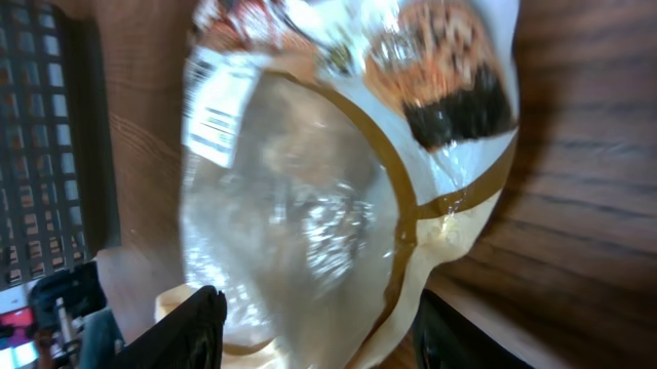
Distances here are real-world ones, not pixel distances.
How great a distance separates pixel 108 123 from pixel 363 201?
45.6 centimetres

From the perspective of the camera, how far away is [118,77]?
37.6 cm

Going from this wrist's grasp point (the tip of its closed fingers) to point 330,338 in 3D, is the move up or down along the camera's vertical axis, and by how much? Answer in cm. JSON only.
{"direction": "down", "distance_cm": 2.8}

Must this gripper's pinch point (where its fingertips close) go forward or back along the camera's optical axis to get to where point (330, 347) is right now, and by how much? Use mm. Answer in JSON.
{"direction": "forward", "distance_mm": 38}

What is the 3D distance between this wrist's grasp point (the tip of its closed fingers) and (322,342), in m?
0.050

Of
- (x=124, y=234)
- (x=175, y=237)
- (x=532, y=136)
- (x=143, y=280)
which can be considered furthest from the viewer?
(x=124, y=234)

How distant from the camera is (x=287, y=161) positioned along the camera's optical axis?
0.458ft

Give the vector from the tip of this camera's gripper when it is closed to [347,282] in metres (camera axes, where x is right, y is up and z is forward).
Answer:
(0.008, -0.003, 0.031)

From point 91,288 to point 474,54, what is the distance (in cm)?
408.7

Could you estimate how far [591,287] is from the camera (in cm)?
7.7

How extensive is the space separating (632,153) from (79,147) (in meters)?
0.538

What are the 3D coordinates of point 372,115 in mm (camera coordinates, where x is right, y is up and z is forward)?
(15, 22, 110)

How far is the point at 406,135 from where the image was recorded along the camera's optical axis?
10.4cm

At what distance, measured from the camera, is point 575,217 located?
0.078 metres

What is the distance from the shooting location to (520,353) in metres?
0.091

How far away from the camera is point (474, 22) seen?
0.087m

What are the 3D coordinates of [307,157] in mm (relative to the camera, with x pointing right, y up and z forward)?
(-7, 10, 132)

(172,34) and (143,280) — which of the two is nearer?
(172,34)

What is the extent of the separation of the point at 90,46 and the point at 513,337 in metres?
0.538

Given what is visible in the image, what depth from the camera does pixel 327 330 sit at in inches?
5.24

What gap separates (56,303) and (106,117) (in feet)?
11.436

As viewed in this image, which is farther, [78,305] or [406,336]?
[78,305]

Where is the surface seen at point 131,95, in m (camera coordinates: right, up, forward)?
(-0.201, 0.090, 0.342)

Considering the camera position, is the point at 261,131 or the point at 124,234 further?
the point at 124,234

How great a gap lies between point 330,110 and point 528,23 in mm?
64

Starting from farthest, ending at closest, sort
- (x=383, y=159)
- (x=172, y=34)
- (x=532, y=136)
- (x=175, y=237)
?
(x=175, y=237)
(x=172, y=34)
(x=383, y=159)
(x=532, y=136)

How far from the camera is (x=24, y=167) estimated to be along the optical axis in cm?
40.0
